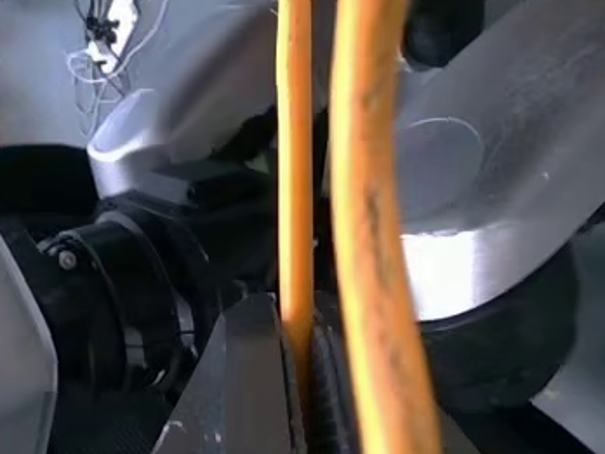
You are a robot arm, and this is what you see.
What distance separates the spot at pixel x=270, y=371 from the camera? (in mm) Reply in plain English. Roughly 75 mm.
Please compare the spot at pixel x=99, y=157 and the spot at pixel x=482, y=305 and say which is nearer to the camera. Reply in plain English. The spot at pixel x=482, y=305 is the nearer one.
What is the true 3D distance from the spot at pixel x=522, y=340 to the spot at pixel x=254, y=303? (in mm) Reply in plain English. ~208 mm
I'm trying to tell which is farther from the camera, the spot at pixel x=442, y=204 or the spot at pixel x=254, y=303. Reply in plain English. Probably the spot at pixel x=442, y=204.
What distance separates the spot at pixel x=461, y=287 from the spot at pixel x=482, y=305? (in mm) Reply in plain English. Straight line: 11 mm.
